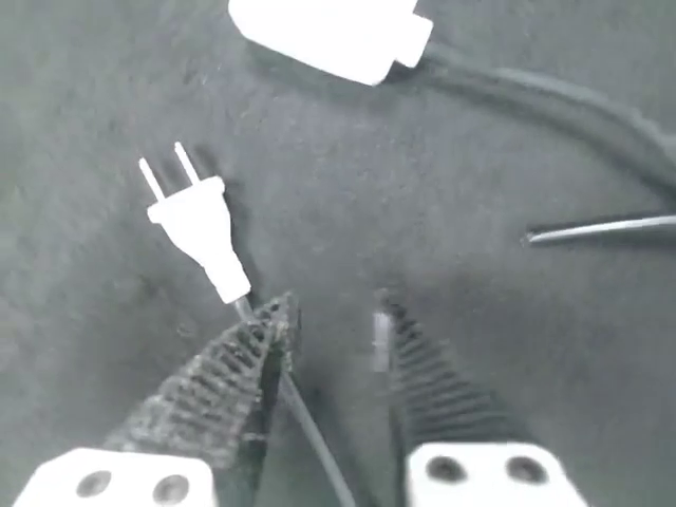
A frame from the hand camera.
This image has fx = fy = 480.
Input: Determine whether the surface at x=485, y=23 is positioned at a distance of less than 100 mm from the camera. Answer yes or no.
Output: no
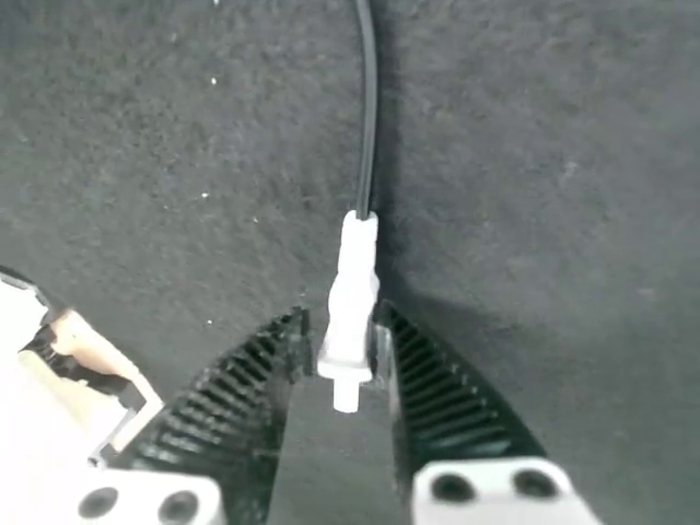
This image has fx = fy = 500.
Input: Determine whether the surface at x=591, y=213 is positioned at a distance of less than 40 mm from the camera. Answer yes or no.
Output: no
